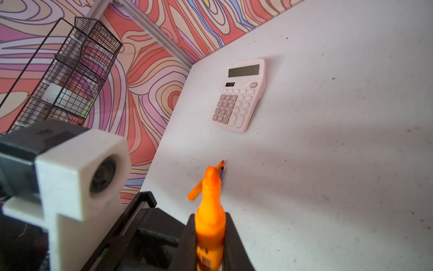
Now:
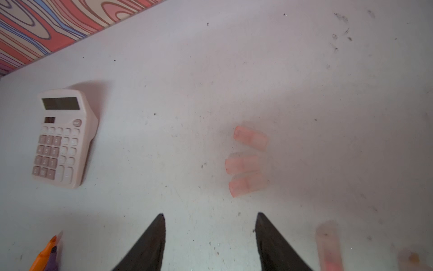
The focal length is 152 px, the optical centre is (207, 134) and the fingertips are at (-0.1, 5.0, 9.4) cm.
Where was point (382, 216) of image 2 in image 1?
out of view
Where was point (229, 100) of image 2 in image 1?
out of view
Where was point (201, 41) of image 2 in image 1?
out of view
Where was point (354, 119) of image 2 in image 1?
out of view
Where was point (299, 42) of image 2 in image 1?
out of view
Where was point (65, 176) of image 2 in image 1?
[237, 122]
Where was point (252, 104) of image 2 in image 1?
out of view
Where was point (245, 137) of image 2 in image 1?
out of view
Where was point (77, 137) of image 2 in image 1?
[251, 95]
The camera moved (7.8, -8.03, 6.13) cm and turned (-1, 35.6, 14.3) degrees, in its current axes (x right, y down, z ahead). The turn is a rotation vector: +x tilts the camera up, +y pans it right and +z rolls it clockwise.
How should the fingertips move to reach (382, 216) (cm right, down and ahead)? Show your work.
Match in image 1: out of view, so can't triangulate
Depth by eye: about 12.5 cm
Right of the camera: about 14.5 cm
Down from the camera: about 6.3 cm
Offset = (right, down, depth) - fingertips = (14.5, 6.3, 12.5) - (-0.1, 5.0, 9.4) = (14.6, 1.3, 3.1) cm
Between the fingers? no
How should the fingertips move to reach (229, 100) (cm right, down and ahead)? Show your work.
Match in image 1: out of view, so can't triangulate
Depth by eye: about 19.6 cm
Right of the camera: about 2.8 cm
Down from the camera: about -4.2 cm
Offset = (right, down, depth) - fingertips = (2.8, -4.2, 19.6) - (-0.1, 5.0, 9.4) = (2.9, -9.2, 10.2) cm
Between the fingers? no
